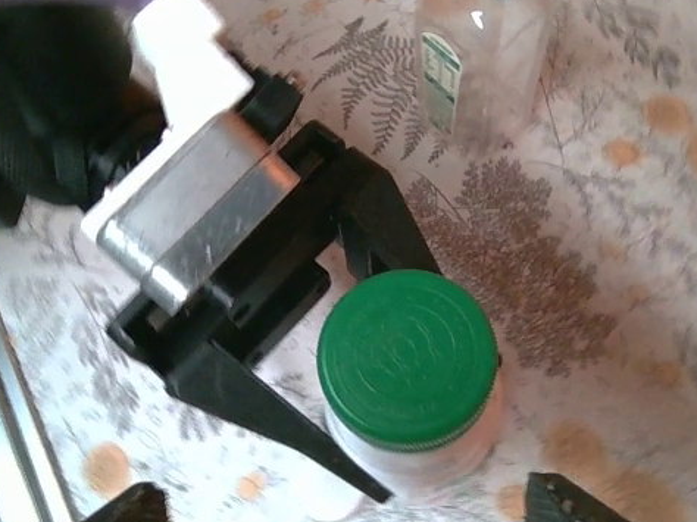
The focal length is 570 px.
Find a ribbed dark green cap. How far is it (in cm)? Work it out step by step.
Position in the image: (408, 356)
Edge pixels: (318, 360), (497, 360)
Apparent size = 497 − 318 = 179 px
True size ≈ 3.9 cm
Depth = focal length × true size ÷ apparent size = 570 × 3.9 ÷ 179 = 12.4 cm
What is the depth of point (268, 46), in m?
0.424
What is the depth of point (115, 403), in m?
0.352
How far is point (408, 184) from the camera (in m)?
0.367
